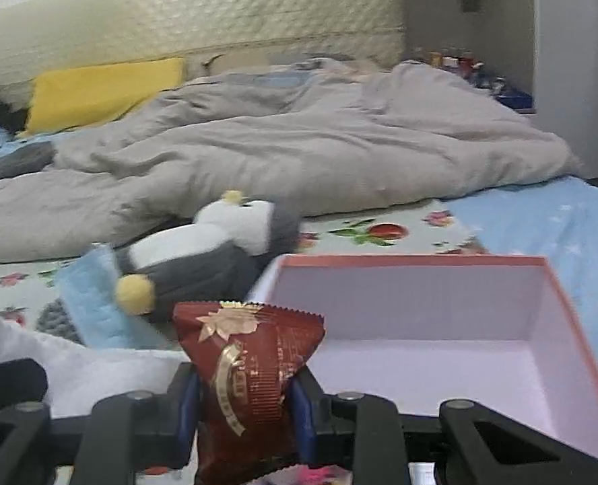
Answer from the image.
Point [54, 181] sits 0.985 meters from the camera.
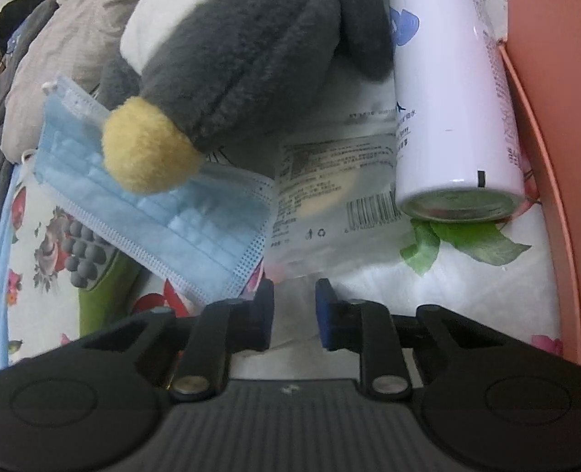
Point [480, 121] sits 0.115 meters from the camera.
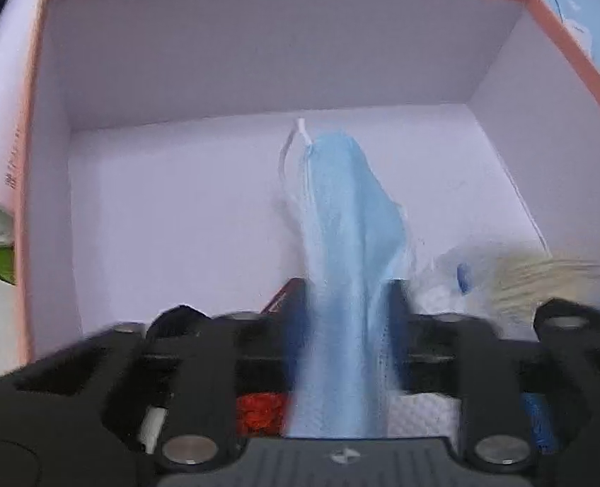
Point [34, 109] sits 0.188 meters from the camera.
